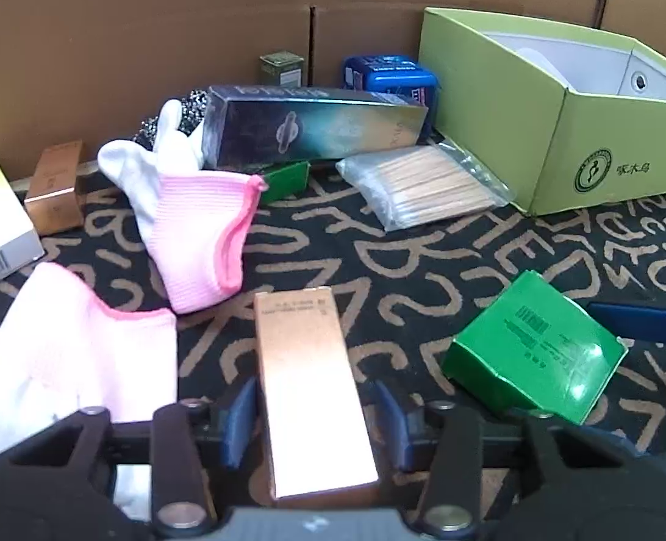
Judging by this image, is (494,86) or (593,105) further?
(494,86)

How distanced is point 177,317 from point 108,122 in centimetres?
17.7

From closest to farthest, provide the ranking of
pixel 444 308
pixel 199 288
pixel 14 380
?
pixel 14 380 → pixel 199 288 → pixel 444 308

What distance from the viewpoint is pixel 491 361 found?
16.0 cm

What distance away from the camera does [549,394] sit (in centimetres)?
15.0

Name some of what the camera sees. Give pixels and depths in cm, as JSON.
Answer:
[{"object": "copper box", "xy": [310, 389], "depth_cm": 13.3}, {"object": "black cloth", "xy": [435, 258], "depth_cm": 23.0}]

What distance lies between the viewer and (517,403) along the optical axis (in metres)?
0.15

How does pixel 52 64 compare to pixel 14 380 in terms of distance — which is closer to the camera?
pixel 14 380

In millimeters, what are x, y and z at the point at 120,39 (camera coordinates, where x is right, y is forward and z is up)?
(-137, 245, 151)

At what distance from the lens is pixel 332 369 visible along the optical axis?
139mm

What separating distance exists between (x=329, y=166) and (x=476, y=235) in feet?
0.34

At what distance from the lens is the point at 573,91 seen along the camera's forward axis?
20.3 cm

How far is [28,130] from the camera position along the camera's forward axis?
0.25 meters

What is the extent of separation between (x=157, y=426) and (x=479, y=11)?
0.37 meters

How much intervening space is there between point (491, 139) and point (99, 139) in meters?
0.27

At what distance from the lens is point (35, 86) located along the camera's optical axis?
237 millimetres

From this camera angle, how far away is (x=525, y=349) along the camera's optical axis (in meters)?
0.17

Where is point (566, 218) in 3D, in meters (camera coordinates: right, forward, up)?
(0.153, 0.269, 0.034)
